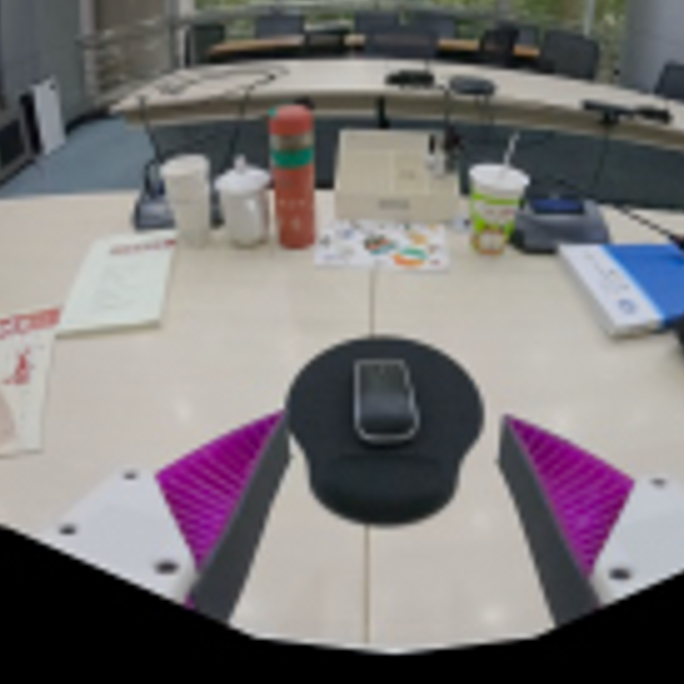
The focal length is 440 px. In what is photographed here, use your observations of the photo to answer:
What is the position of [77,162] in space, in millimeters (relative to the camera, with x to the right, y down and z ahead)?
(-2430, -1433, 3119)

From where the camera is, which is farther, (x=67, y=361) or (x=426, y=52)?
(x=426, y=52)

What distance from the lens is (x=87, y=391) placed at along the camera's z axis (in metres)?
0.485

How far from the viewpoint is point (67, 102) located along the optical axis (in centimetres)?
374.8

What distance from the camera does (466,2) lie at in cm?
387.3

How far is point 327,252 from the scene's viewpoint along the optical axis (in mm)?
695

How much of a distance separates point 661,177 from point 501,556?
124.51 inches

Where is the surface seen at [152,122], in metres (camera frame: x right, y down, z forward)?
(-0.917, -0.958, 1.702)

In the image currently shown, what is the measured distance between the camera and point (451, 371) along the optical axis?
19.70 inches

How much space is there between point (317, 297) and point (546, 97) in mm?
1645

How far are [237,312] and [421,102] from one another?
4.629 feet

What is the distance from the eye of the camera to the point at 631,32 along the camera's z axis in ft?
8.696

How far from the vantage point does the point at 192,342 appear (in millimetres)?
551

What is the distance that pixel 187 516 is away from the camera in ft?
0.338

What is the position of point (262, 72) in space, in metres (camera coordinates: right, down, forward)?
(-0.466, -1.387, 1.966)

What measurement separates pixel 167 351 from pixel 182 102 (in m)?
1.593

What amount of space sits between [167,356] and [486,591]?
44.7 centimetres

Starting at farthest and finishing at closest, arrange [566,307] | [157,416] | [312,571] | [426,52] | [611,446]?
[426,52], [566,307], [157,416], [611,446], [312,571]

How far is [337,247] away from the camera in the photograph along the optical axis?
706mm

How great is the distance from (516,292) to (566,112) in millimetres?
1394

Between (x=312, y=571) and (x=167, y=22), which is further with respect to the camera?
(x=167, y=22)

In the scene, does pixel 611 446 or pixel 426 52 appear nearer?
pixel 611 446

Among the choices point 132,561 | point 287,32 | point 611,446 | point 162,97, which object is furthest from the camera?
point 287,32
